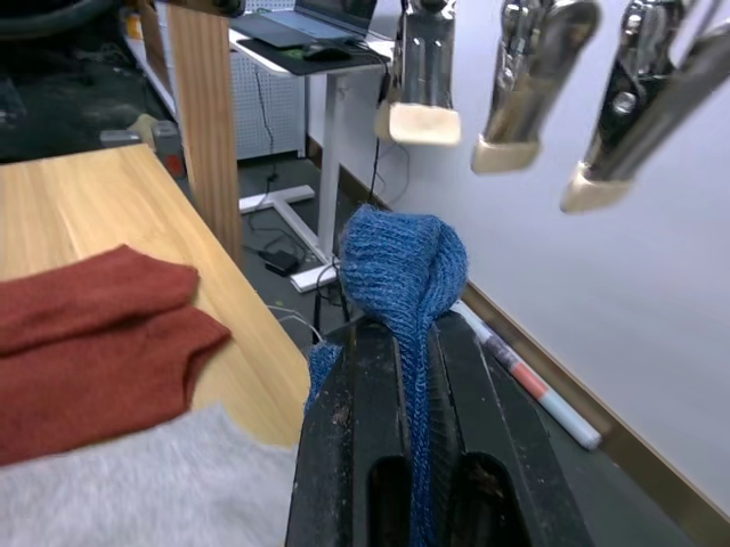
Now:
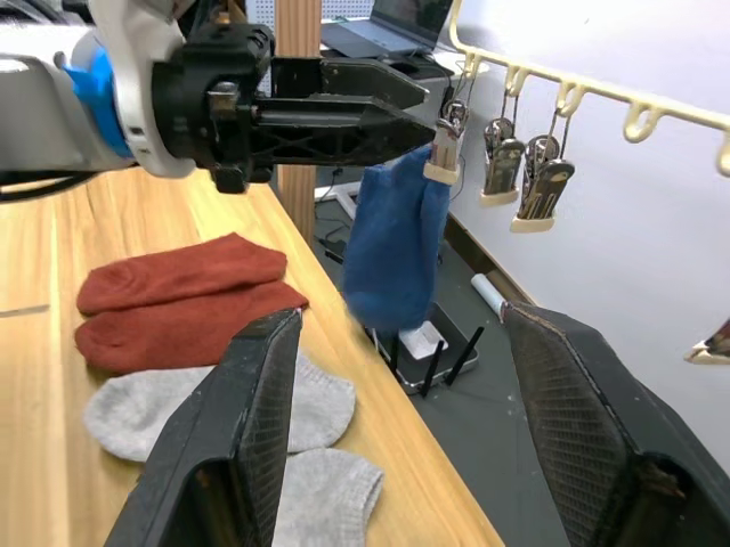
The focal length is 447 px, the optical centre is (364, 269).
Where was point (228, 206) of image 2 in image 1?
[118, 209]
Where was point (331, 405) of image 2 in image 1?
[269, 494]
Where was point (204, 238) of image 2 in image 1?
[81, 255]
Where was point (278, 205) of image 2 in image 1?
[187, 205]
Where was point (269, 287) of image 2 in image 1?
[173, 317]
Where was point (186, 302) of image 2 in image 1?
[43, 351]
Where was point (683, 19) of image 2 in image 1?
out of view
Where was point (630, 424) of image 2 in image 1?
on the gripper
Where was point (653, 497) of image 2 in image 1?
on the gripper
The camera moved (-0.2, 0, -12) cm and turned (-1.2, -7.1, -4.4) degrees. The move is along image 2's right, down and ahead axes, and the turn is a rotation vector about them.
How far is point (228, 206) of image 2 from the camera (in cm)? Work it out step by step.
Same point in image 1: (118, 209)
Lens distortion: small
Corrected for the turn = (118, 209) rotated by (1.2, 7.1, 4.4) degrees = (190, 187)
Shift in x = 190 - 228 = -38 px
Pixels from centre = 190 - 364 = -174 px
Depth = (focal length * move right - pixels from centre * move ahead) / shift = (447 * (-0.2) - (-174) * (-12)) / (-38) = (-89.4 - 2088) / (-38) = -2177.4 / (-38) = 57.3 cm
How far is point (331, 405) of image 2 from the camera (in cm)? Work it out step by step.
Same point in image 1: (269, 494)
Lens distortion: small
Corrected for the turn = (269, 494) rotated by (1.2, 7.1, 4.4) degrees = (310, 472)
Shift in y = 472 - 405 = 67 px
Pixels from centre = 472 - 269 = 203 px
Depth = (focal length * move down - pixels from centre * move ahead) / shift = (447 * 0 - 203 * (-12)) / 67 = (0 - (-2436)) / 67 = 2436 / 67 = 36.4 cm
